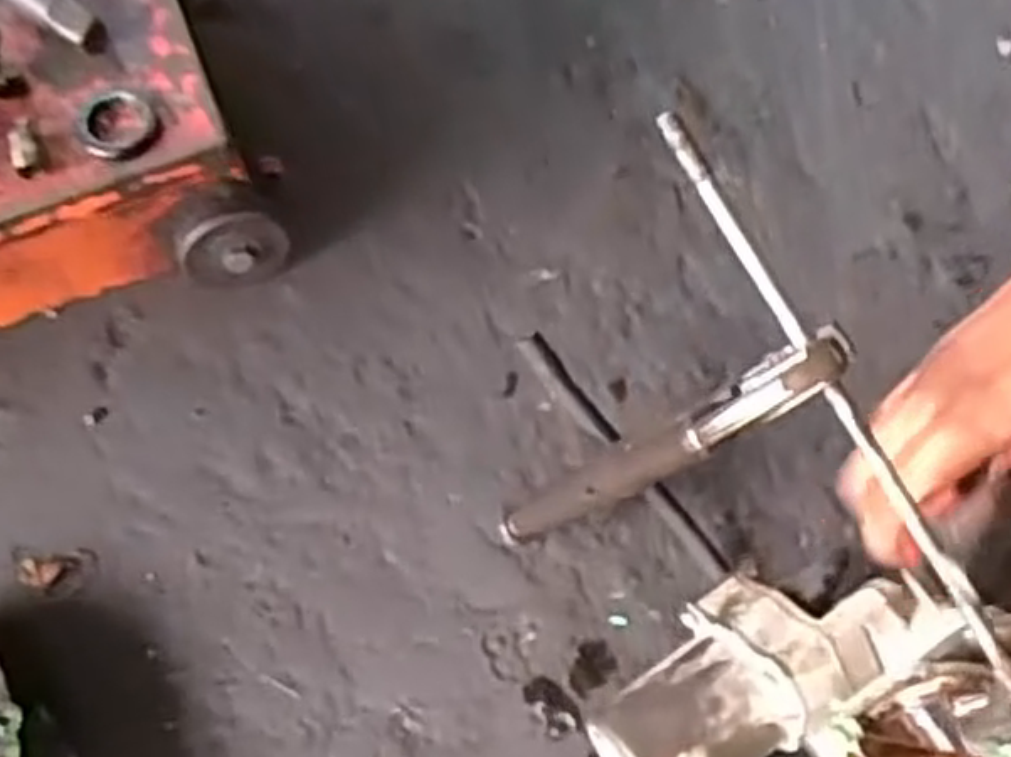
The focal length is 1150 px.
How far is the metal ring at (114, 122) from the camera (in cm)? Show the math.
Endpoints: (76, 126), (163, 126)
Actual size ~ 2.9 cm
Size in the image = 163 - 76 = 87 px
Distance from the camera = focal length * actual size / size in the image = 1150 * 2.9 / 87 = 38.3 cm
